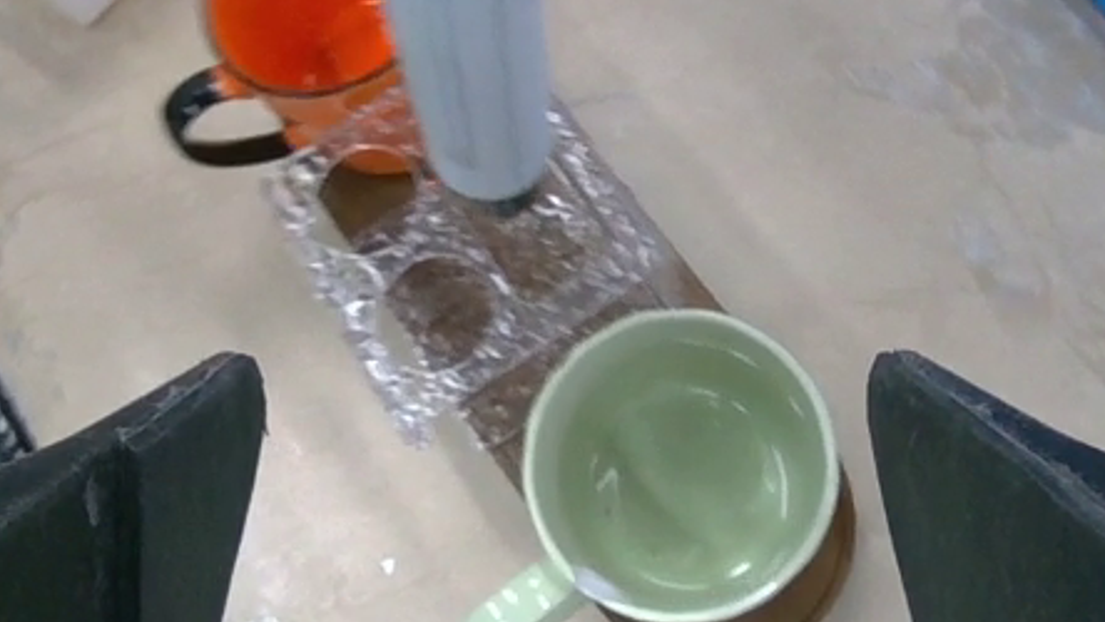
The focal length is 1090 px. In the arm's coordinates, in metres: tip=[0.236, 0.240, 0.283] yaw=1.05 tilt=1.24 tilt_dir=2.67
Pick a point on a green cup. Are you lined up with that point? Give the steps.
Green cup: at (683, 456)
Going straight down, the gripper lands at: (671, 535)
Error right in the image: about 0.005 m
Error up in the image: about 0.027 m
Image right, in the arm's axes = (cos(yaw), sin(yaw)) = (cos(1.05), sin(1.05)) = (0.498, 0.867)
Image up, in the arm's axes = (-sin(yaw), cos(yaw)) = (-0.867, 0.498)
Move = error right * image right + error up * image up = 0.005 * (0.498, 0.867) + 0.027 * (-0.867, 0.498) = (-0.021, 0.018) m
Target = tip + move = (0.236, 0.240) + (-0.021, 0.018) = (0.215, 0.258) m
Distance to move = sqrt((-0.021)^2 + 0.018^2) = 0.028 m
Lined up (within 0.02 m)? 0.028 >= 0.02, so no
